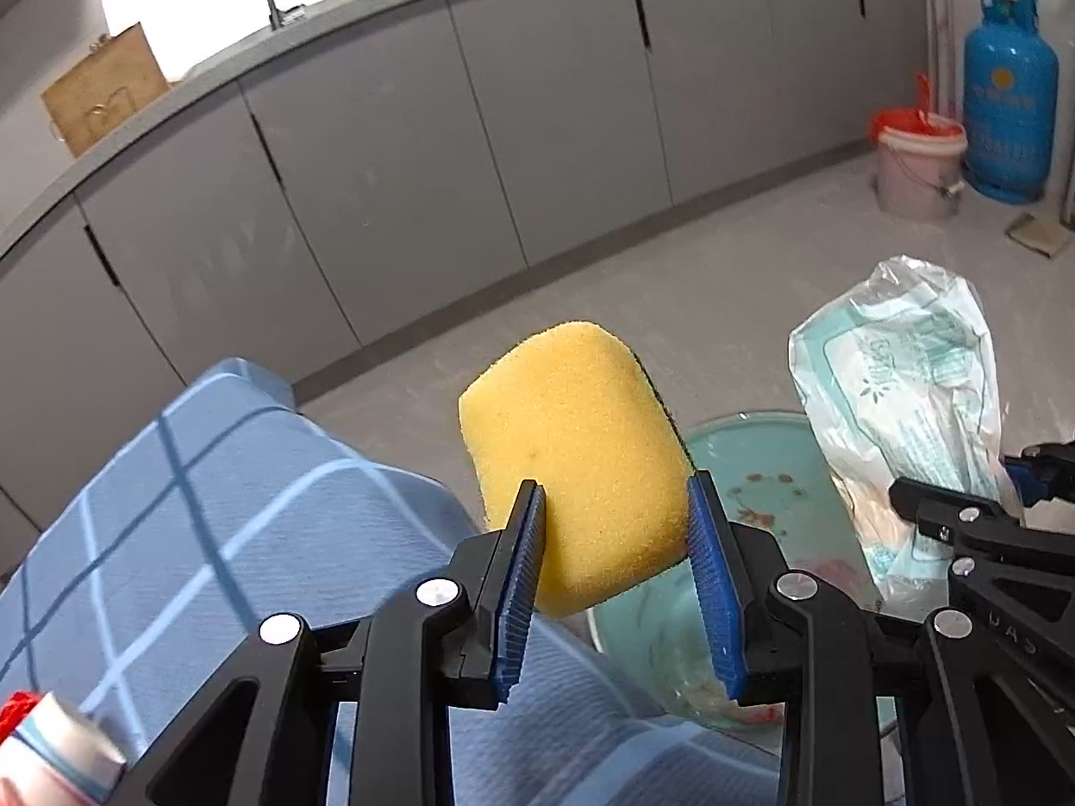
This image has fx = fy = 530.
The yellow sponge measures 5.3 centimetres across.
The yellow sponge lies at roughly 12.3 centimetres from the camera.
The basin lies at roughly 37.2 centimetres from the camera.
The camera is separated from the blue checked tablecloth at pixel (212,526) by 22.7 centimetres.
